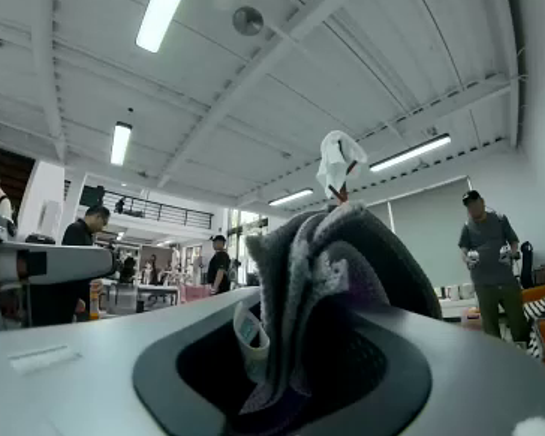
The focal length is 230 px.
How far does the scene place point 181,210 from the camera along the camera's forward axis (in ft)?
15.582

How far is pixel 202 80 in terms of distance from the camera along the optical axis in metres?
1.935

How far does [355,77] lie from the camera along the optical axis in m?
1.821

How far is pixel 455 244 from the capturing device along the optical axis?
3.267 m

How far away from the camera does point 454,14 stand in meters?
1.005

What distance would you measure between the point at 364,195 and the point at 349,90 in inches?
122.07

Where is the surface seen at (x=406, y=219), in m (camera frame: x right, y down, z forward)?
(2.600, 0.093, 4.016)

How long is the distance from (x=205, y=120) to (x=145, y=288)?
3346 millimetres

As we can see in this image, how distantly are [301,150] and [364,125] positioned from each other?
100.8cm

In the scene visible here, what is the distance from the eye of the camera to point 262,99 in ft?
7.250

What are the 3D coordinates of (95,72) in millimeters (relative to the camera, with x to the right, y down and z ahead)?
(-1844, -1377, 1693)

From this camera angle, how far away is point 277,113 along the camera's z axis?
242.0 cm

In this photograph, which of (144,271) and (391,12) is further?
(144,271)

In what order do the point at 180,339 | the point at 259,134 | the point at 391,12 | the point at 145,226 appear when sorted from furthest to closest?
the point at 145,226 → the point at 259,134 → the point at 391,12 → the point at 180,339

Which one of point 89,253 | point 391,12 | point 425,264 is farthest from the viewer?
point 425,264

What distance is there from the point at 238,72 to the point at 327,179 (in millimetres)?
1578

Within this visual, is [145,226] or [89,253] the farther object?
[145,226]

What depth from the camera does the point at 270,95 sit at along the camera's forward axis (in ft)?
7.020

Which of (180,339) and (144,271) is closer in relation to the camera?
(180,339)

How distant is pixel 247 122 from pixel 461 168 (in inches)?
146.87

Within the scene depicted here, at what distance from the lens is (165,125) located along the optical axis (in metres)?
2.658

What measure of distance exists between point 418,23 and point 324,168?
63.06 inches

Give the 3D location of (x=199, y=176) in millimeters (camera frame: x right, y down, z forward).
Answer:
(-1373, -762, 4132)
